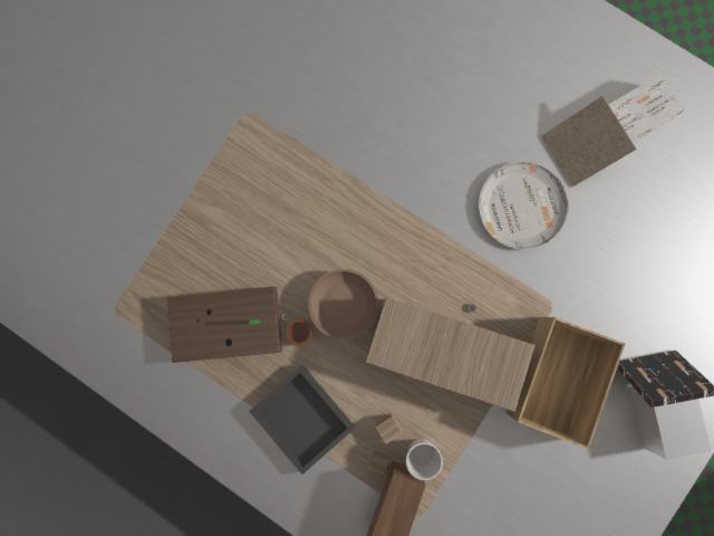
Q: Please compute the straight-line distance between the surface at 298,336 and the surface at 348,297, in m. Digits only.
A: 0.102
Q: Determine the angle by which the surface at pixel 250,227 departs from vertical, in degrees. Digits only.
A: 90
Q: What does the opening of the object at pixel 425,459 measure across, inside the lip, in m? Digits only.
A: 0.049
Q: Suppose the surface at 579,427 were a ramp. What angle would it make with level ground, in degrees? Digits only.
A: 89
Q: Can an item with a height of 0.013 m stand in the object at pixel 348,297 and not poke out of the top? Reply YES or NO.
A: YES.
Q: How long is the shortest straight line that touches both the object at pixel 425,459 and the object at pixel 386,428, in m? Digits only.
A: 0.021
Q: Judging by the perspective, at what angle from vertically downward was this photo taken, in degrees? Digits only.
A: 5
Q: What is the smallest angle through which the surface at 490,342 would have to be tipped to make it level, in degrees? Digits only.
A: 0
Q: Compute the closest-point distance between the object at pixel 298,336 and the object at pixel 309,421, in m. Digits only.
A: 0.031
